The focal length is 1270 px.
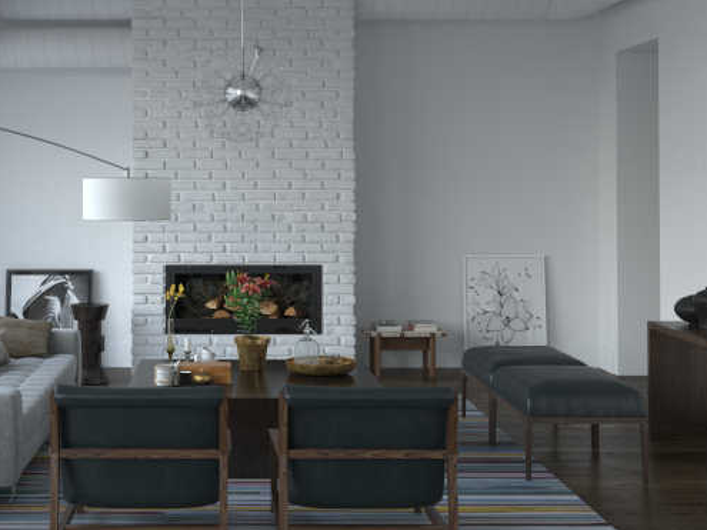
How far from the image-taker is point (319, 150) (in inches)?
370

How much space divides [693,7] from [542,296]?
2.83 metres

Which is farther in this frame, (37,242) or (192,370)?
(37,242)

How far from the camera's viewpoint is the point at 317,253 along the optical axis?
945 centimetres

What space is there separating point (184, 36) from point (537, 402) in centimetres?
430

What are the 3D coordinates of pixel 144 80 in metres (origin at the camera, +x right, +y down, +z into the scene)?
(-1.54, -1.36, 9.23)

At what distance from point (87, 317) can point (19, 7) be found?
7.88 ft

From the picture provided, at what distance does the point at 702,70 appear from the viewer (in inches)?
317

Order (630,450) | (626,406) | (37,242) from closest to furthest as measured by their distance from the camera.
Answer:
1. (626,406)
2. (630,450)
3. (37,242)

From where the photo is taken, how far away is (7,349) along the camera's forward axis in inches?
294

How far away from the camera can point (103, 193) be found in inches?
233

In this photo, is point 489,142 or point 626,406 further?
point 489,142

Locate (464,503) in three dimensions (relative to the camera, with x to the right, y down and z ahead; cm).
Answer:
(49, 106, 585)

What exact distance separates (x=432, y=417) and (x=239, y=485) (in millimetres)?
1600

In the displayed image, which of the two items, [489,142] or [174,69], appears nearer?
[174,69]

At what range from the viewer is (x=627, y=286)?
9890 millimetres

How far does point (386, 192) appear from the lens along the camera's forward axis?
1006 cm

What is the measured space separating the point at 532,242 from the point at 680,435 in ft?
9.38

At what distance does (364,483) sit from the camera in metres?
4.84

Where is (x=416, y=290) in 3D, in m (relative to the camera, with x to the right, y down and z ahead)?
(0.49, 0.20, 10.13)

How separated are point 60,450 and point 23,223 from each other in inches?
214

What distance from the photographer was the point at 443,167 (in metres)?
10.1

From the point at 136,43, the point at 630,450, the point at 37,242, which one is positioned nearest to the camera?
the point at 630,450
